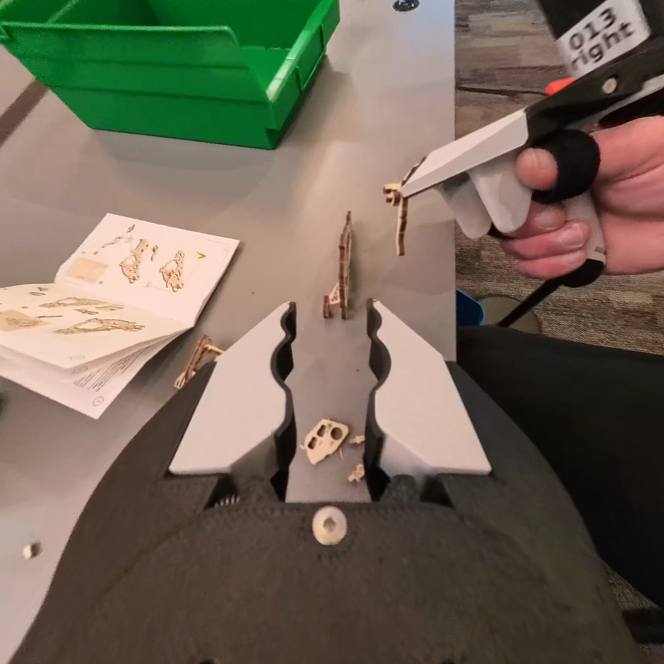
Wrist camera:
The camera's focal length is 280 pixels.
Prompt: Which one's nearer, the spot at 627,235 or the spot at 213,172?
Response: the spot at 627,235

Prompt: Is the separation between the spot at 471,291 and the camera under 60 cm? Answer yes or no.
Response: no

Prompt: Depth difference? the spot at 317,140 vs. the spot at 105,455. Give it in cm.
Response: about 10.1 cm

